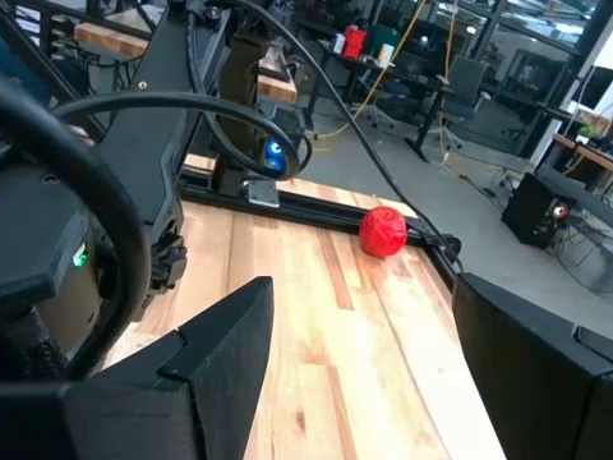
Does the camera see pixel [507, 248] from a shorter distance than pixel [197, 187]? no
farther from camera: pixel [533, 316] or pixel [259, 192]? pixel [259, 192]
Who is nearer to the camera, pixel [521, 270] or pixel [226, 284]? pixel [226, 284]
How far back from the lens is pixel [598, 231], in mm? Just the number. 3193
